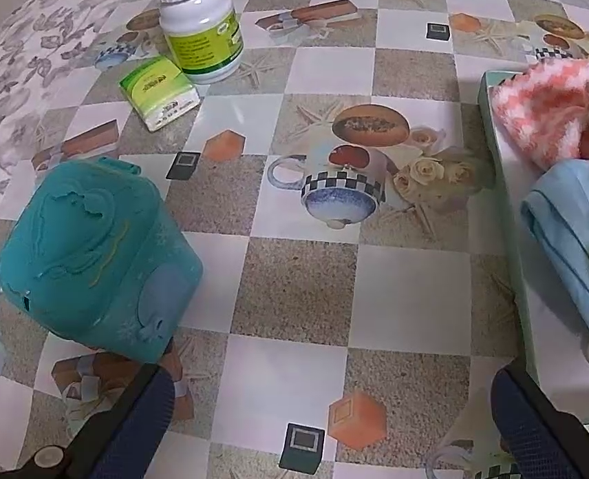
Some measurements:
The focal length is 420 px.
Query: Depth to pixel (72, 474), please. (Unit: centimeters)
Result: Maybe 7cm.
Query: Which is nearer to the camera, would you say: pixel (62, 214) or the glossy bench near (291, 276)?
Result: Pixel (62, 214), I think.
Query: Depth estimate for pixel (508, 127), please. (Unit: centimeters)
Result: I'd estimate 25cm.
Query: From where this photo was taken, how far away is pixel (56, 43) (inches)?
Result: Around 17in.
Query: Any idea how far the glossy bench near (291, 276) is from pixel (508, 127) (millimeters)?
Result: I'd say 176mm.
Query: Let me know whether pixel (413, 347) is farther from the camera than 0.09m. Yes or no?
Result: Yes
